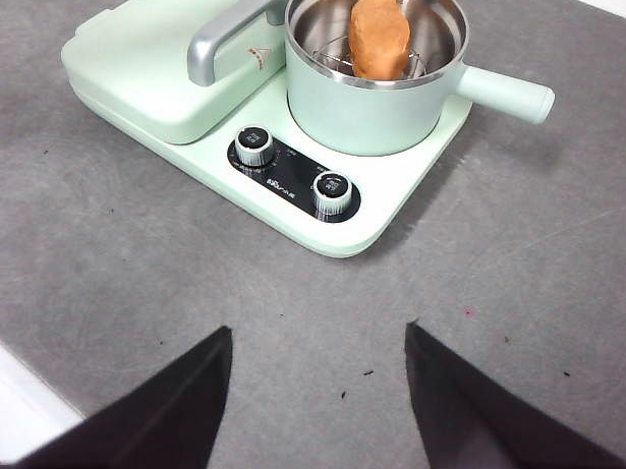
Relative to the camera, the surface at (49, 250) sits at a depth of 426 millimetres.
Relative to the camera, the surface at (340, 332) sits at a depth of 394 millimetres.
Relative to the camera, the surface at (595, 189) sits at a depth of 481 millimetres.
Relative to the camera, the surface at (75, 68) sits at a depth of 429 millimetres.
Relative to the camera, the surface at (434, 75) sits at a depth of 359 millimetres.
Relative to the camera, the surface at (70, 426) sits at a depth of 351 millimetres.
